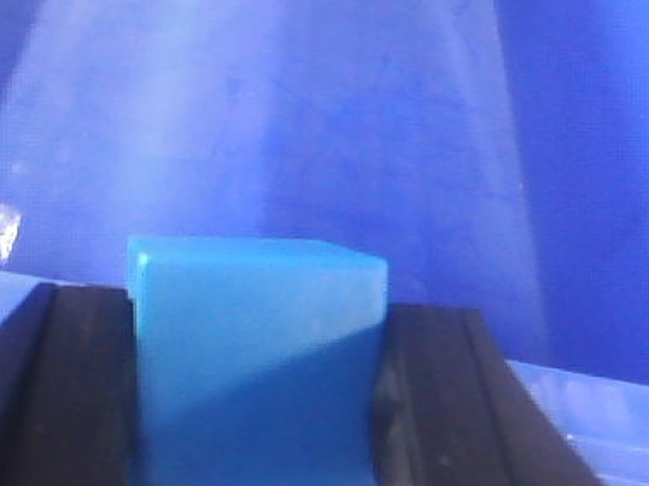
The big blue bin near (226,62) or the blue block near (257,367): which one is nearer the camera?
the blue block
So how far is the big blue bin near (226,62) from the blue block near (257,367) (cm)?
37.7 cm
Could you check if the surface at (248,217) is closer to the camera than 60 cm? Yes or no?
yes
